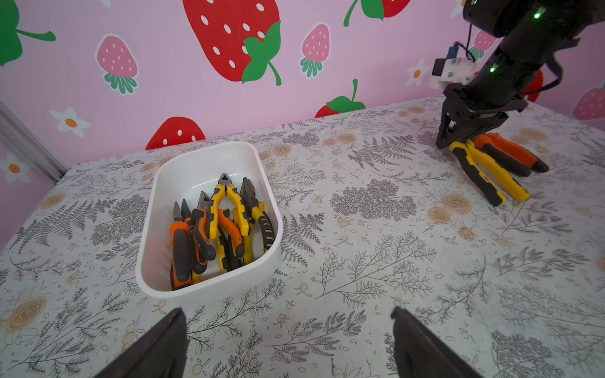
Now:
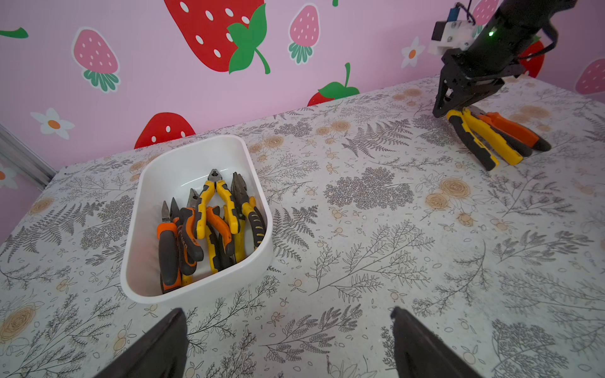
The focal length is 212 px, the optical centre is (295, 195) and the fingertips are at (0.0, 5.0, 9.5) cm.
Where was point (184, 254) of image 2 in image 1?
[196, 252]
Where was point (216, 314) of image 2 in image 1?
[223, 314]
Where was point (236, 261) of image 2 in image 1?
[245, 263]
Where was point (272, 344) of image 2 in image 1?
[278, 344]
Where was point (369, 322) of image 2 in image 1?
[373, 328]
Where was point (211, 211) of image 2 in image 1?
[221, 213]
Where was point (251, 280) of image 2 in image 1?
[258, 282]
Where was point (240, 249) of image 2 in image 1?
[249, 252]
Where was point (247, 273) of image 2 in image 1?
[255, 275]
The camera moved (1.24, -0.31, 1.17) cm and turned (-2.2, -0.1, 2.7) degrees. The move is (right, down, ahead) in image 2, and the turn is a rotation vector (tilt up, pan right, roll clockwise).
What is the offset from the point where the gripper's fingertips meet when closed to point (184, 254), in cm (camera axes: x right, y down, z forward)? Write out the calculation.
Same point in image 1: (196, 252)
Lens distortion: small
With the camera's turn undone = (196, 252) rotated by (2.2, 0.1, -2.7) degrees = (200, 248)
Shift in x = 200 - 184 = 16 px
Pixels from centre = 200 - 295 = -95 px
Depth = (focal length * move right - pixels from centre * move ahead) / shift = (212 * 1.24 - (-95) * 1.17) / 16 = (262.88 - (-111.15)) / 16 = 374.03 / 16 = 23.4 cm
Right of the camera ≈ -12.3 cm
Down from the camera ≈ 6.0 cm
Offset = (right, down, depth) - fingertips = (-12.3, 6.0, 23.4) - (0.0, 5.0, 9.5) = (-12.3, 1.0, 13.9) cm
Is that point where the fingertips would close? no
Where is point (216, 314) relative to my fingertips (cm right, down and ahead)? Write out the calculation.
Same point in image 1: (223, 314)
Lens distortion: small
With the camera's turn undone = (223, 314) rotated by (2.2, 0.1, -2.7) degrees = (230, 307)
Shift in x = 230 - 216 = 14 px
Pixels from centre = 230 - 295 = -65 px
Depth = (focal length * move right - pixels from centre * move ahead) / shift = (212 * 1.24 - (-65) * 1.17) / 14 = (262.88 - (-76.05)) / 14 = 338.93 / 14 = 24.2 cm
Right of the camera ≈ -9.0 cm
Down from the camera ≈ 12.7 cm
Offset = (right, down, depth) - fingertips = (-9.0, 12.7, 24.2) - (0.0, 5.0, 9.5) = (-9.0, 7.7, 14.7) cm
Is that point where the fingertips would close? no
